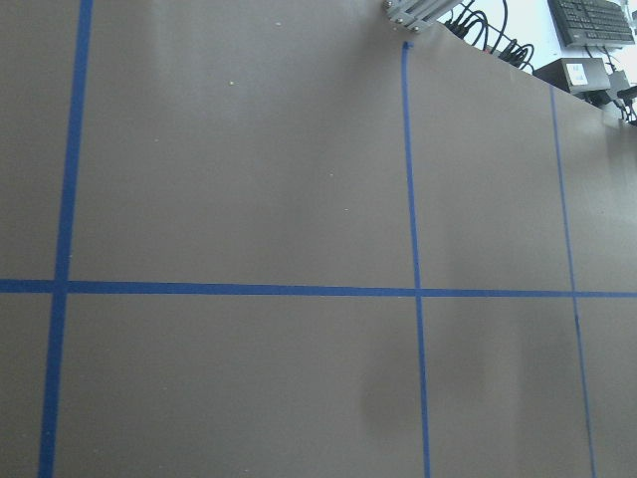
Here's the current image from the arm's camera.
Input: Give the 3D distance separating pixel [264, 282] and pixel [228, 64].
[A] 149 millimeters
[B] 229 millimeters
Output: [B]
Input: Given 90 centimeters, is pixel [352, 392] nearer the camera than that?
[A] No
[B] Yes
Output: [B]
